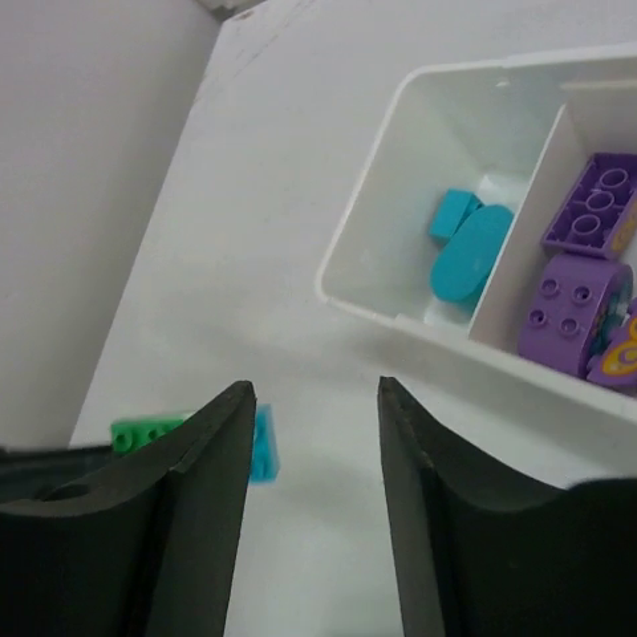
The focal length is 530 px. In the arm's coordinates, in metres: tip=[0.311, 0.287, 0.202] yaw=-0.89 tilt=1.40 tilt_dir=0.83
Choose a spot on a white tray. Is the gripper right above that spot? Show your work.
White tray: at (507, 129)
Going straight down, the gripper lands at: (545, 476)
Offset right in the image: about 0.034 m, ignoring height (the point only appears left of the landing spot because of the viewpoint)
Offset up in the image: about 0.180 m
Image right, in the arm's axes = (cos(yaw), sin(yaw)) = (cos(-0.89), sin(-0.89)) = (0.629, -0.777)
Image up, in the arm's axes = (-sin(yaw), cos(yaw)) = (0.777, 0.629)
Move = offset right * image right + offset up * image up = 0.034 * (0.629, -0.777) + 0.180 * (0.777, 0.629) = (0.161, 0.087) m
Goal = tip + move = (0.311, 0.287) + (0.161, 0.087) = (0.472, 0.374) m
Distance to move = sqrt(0.161^2 + 0.087^2) = 0.183 m
Lined up (within 0.02 m)? 0.183 >= 0.02, so no
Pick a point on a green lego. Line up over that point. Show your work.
Green lego: at (133, 434)
Going straight down, the gripper lands at: (545, 476)
Offset right in the image: about -0.130 m
Offset up in the image: about 0.014 m
Image right, in the arm's axes = (cos(yaw), sin(yaw)) = (cos(-0.89), sin(-0.89)) = (0.629, -0.777)
Image up, in the arm's axes = (-sin(yaw), cos(yaw)) = (0.777, 0.629)
Move = offset right * image right + offset up * image up = -0.130 * (0.629, -0.777) + 0.014 * (0.777, 0.629) = (-0.071, 0.110) m
Goal = tip + move = (0.311, 0.287) + (-0.071, 0.110) = (0.240, 0.397) m
Distance to move = sqrt((-0.071)^2 + 0.110^2) = 0.131 m
Already lined up (within 0.02 m)? 0.131 >= 0.02, so no
